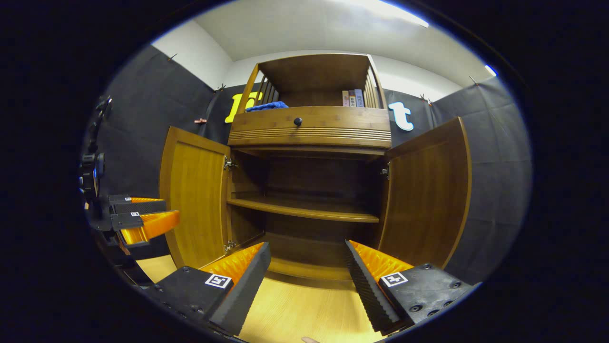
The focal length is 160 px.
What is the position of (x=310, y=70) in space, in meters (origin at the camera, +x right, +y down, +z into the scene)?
(0.029, -0.660, 0.659)

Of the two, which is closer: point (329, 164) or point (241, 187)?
point (241, 187)

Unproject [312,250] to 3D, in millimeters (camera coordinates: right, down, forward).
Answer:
(36, 429, 676)

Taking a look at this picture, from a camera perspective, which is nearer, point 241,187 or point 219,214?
point 219,214

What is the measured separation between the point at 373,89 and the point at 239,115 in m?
0.605

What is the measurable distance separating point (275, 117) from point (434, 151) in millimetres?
475

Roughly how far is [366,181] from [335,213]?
40.7 cm

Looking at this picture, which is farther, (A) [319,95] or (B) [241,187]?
(A) [319,95]

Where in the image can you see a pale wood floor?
[295, 309]

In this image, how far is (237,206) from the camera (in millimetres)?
586

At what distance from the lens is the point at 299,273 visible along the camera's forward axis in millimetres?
452

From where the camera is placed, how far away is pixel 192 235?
34.7 centimetres

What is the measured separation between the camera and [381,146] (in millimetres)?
395

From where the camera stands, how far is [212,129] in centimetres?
95.4

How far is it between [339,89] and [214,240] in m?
1.124

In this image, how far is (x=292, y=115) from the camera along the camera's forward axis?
475 mm

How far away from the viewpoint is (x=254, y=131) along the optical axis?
0.490 m

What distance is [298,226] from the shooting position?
0.819 meters
